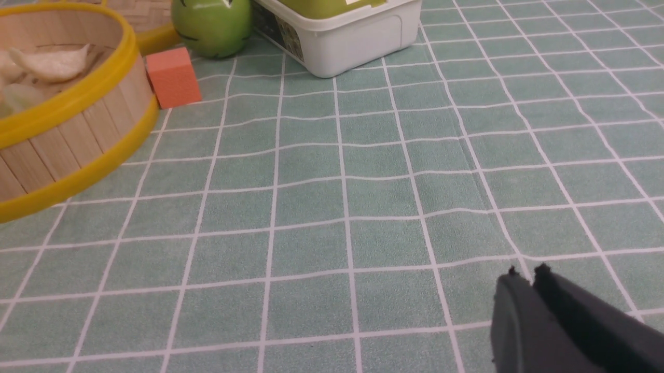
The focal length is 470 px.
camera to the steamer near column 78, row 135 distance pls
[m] Its depth is about 0.320m.
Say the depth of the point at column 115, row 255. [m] I'd estimate 0.290m.
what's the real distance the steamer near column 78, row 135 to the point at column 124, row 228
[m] My estimate is 0.073m.
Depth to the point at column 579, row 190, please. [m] It's 0.305m away.
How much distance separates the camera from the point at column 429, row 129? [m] It's roughly 0.364m from the lens.
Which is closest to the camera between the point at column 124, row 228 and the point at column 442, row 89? The point at column 124, row 228 is nearer.
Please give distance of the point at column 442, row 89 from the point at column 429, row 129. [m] Looks like 0.059m.
